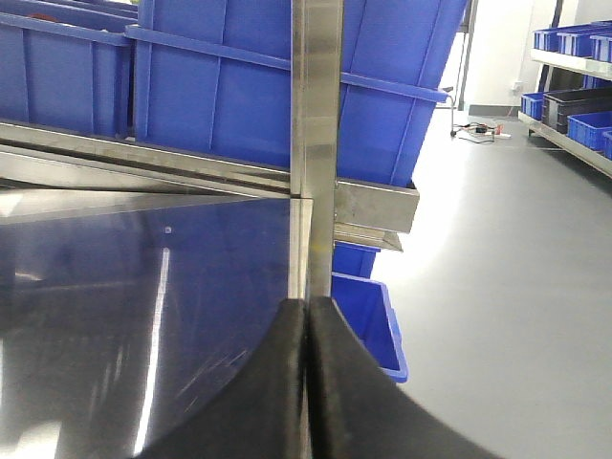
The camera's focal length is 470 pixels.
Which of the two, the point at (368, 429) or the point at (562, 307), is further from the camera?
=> the point at (562, 307)
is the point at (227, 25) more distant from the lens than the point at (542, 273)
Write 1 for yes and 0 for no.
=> 0
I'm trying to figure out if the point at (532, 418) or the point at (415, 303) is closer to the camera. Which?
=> the point at (532, 418)
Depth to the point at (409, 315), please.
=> 1.76 metres
